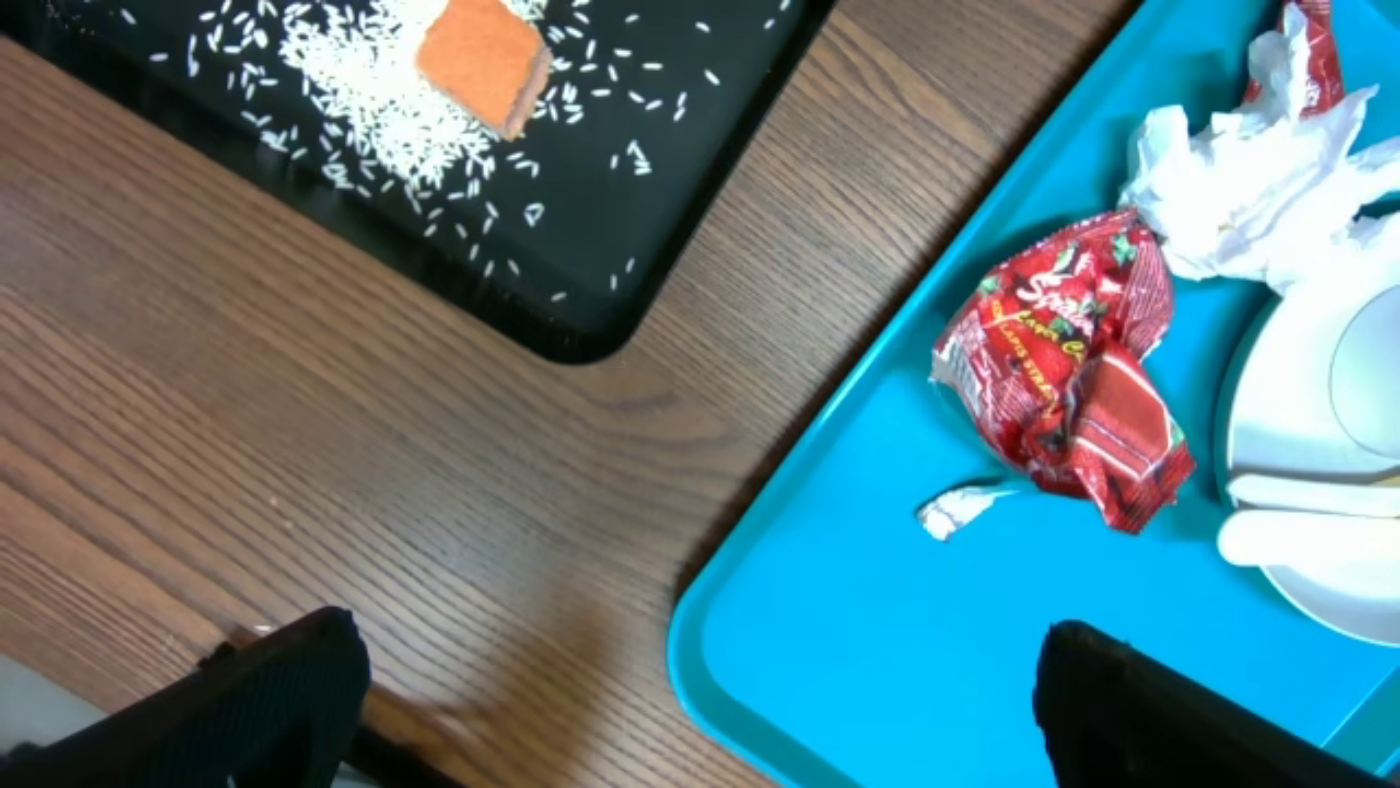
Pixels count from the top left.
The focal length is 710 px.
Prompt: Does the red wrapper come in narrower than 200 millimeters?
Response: Yes.

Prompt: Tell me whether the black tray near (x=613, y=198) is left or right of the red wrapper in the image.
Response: Left.

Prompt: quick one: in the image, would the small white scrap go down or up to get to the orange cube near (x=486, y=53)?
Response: Up.

